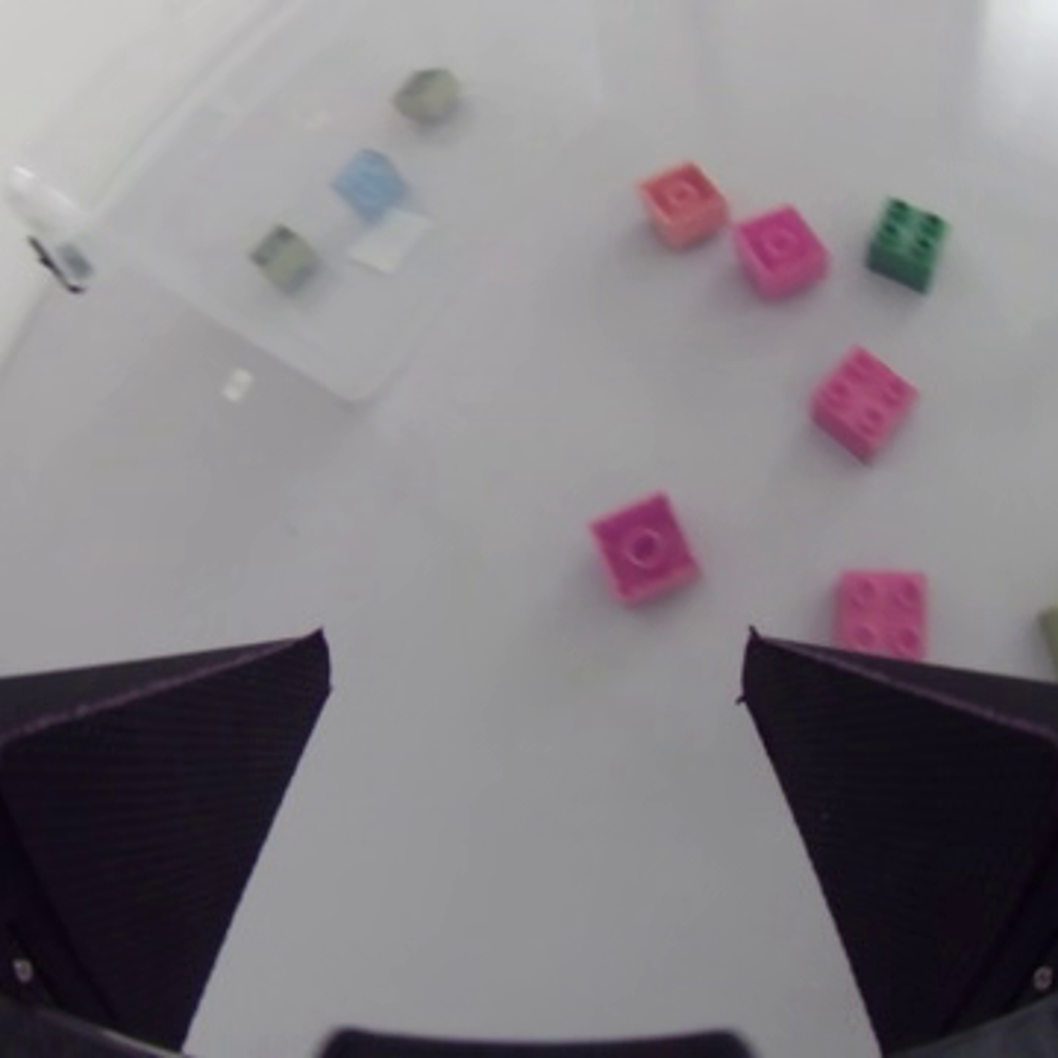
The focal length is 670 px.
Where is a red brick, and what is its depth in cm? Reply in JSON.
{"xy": [645, 551], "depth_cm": 23.8}
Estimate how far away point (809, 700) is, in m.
0.083
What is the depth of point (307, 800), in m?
0.263
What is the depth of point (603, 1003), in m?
0.197
